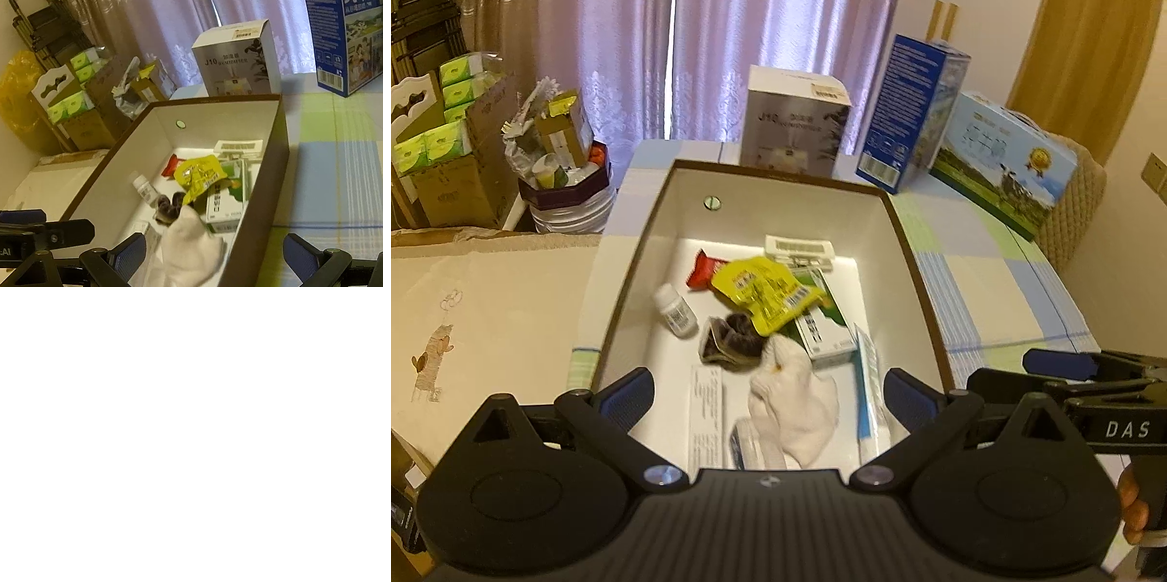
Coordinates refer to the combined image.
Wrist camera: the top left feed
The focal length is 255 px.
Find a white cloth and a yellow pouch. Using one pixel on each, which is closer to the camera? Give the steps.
White cloth: at (191, 254), depth ~ 30.8 cm
Yellow pouch: at (198, 175), depth ~ 39.4 cm
Depths: 30.8 < 39.4
Answer: white cloth
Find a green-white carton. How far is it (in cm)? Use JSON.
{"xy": [225, 209], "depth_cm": 34.2}
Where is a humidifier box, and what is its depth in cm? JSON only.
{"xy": [237, 59], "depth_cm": 42.1}
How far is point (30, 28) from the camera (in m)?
1.107
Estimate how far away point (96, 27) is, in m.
1.443
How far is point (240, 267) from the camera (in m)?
0.224
